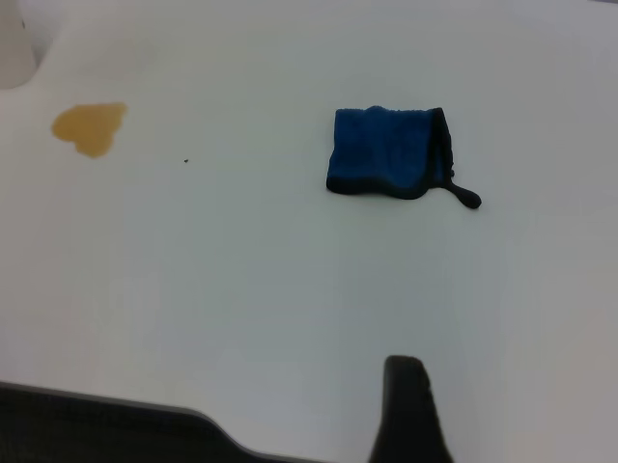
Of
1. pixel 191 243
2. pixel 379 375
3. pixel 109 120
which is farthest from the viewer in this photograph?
pixel 109 120

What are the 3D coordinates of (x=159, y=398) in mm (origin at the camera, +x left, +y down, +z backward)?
(114, 129, -469)

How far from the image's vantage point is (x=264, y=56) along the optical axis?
0.679m

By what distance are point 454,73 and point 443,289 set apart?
277 mm

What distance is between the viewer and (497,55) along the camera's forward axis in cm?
68.3

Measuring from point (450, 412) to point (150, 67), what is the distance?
1.584ft

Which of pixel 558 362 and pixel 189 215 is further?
pixel 189 215

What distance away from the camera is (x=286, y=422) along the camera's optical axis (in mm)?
460

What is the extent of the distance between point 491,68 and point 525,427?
40.2 cm

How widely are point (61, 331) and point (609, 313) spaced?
1.536 feet

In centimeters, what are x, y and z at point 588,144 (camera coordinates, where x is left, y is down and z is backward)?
(-29.4, -9.6, -61.2)

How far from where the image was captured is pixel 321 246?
54.4 centimetres

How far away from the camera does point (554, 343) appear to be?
495 millimetres

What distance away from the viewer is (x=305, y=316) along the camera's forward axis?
50.7 centimetres

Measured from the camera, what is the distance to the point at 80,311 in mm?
509

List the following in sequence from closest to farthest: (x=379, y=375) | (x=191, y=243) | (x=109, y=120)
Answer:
(x=379, y=375)
(x=191, y=243)
(x=109, y=120)

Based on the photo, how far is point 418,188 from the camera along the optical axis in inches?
22.45

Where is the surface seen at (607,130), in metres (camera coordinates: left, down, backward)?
(-0.319, -0.111, -0.623)

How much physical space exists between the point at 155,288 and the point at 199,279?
0.038 metres

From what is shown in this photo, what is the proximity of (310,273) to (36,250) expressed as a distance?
25.1 cm

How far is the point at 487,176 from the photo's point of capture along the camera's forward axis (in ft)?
1.933

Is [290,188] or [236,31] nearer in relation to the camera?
[290,188]

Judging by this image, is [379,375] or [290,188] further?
[290,188]
